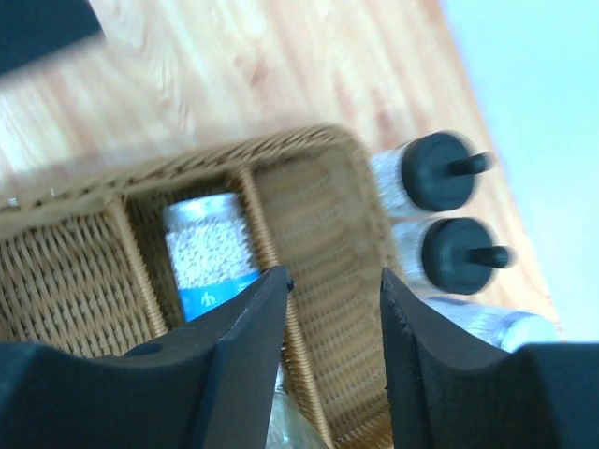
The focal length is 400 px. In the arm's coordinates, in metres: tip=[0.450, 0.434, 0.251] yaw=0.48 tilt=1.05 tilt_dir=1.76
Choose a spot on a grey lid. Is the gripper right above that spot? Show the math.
Grey lid: at (216, 206)
Where the gripper would land: (228, 271)
Offset right in the picture ≈ -0.020 m
Offset up in the picture ≈ 0.046 m
Picture right, in the arm's axes = (cos(yaw), sin(yaw)) = (cos(0.48), sin(0.48)) = (0.887, 0.462)
Picture up, in the arm's axes = (-sin(yaw), cos(yaw)) = (-0.462, 0.887)
Move = offset right × picture right + offset up × picture up = -0.020 × (0.887, 0.462) + 0.046 × (-0.462, 0.887) = (-0.039, 0.032) m
Target = tip + move = (0.450, 0.434) + (-0.039, 0.032) = (0.411, 0.466) m
Length of the move = √((-0.039)² + 0.032²) = 0.050 m
Lined up (within 0.02 m)? 0.050 ≥ 0.02, so no
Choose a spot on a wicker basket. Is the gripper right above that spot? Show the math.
Wicker basket: at (65, 284)
Where the gripper would land: (228, 271)
Offset right in the picture ≈ -0.114 m
Offset up in the picture ≈ -0.009 m
Picture right, in the arm's axes = (cos(yaw), sin(yaw)) = (cos(0.48), sin(0.48)) = (0.887, 0.462)
Picture up, in the arm's axes = (-sin(yaw), cos(yaw)) = (-0.462, 0.887)
Move = offset right × picture right + offset up × picture up = -0.114 × (0.887, 0.462) + (-0.009) × (-0.462, 0.887) = (-0.097, -0.061) m
Target = tip + move = (0.450, 0.434) + (-0.097, -0.061) = (0.353, 0.373) m
Length of the move = √((-0.097)² + (-0.061)²) = 0.115 m
Lined up (within 0.02 m)? 0.115 ≥ 0.02, so no
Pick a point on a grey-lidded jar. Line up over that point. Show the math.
Grey-lidded jar: at (208, 238)
Where the gripper would land: (228, 271)
Offset right in the picture ≈ -0.025 m
Offset up in the picture ≈ 0.023 m
Picture right, in the arm's axes = (cos(yaw), sin(yaw)) = (cos(0.48), sin(0.48)) = (0.887, 0.462)
Picture up, in the arm's axes = (-sin(yaw), cos(yaw)) = (-0.462, 0.887)
Move = offset right × picture right + offset up × picture up = -0.025 × (0.887, 0.462) + 0.023 × (-0.462, 0.887) = (-0.033, 0.009) m
Target = tip + move = (0.450, 0.434) + (-0.033, 0.009) = (0.417, 0.443) m
Length of the move = √((-0.033)² + 0.009²) = 0.034 m
Lined up already (within 0.02 m)? 0.034 ≥ 0.02, so no
